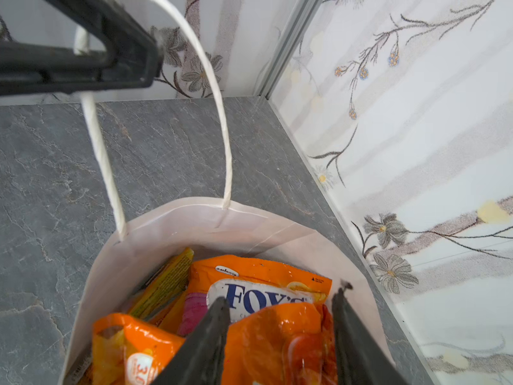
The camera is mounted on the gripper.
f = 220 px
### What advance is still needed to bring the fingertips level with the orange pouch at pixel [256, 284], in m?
0.083 m

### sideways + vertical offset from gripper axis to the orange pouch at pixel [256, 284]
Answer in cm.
1.9 cm to the left and 8.4 cm down

